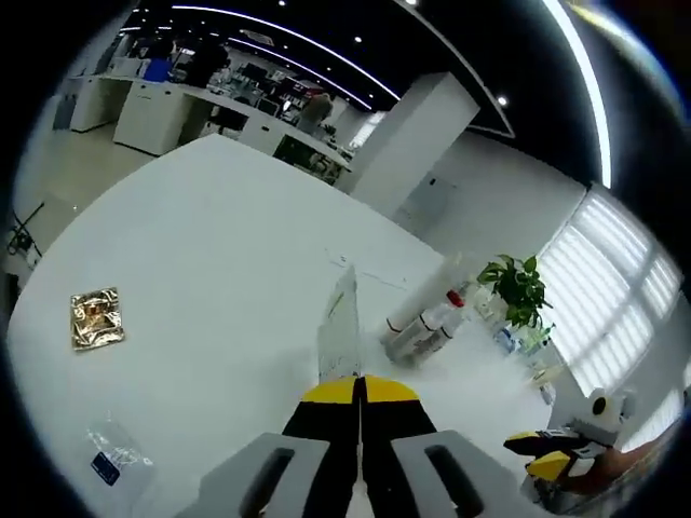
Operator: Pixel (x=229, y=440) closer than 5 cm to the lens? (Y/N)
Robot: N.
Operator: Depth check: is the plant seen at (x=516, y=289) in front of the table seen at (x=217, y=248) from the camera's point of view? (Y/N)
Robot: N.
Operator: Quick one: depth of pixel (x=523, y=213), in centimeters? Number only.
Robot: 209
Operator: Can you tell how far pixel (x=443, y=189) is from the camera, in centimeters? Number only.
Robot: 312
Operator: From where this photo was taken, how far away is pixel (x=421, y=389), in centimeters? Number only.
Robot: 31
